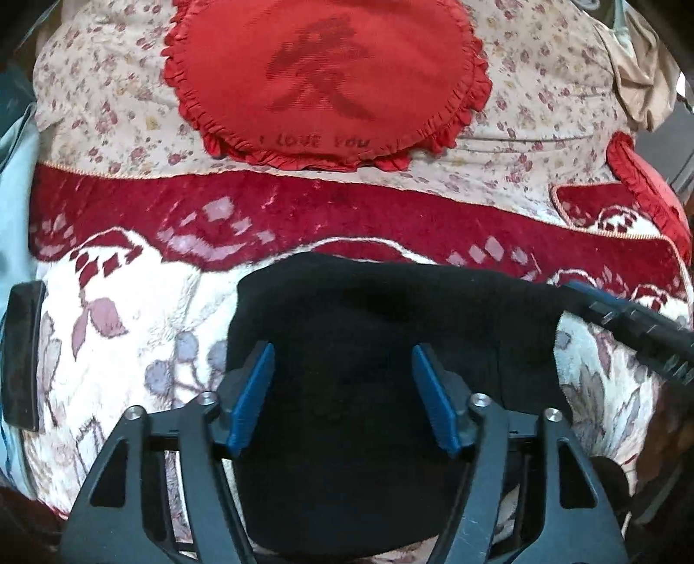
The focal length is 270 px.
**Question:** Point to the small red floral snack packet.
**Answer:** I can't answer that: there isn't a small red floral snack packet in the photo.

**Question:** Work out how far point (468, 373) is from the camera's viewpoint. Give it in inches. Reply in plain English.
**Answer:** The scene depth at point (468, 373) is 5.1 inches.

**Question:** Is there a red-and-white floral blanket in view?
**Answer:** Yes

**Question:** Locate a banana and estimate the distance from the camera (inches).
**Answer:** This photo doesn't show any banana.

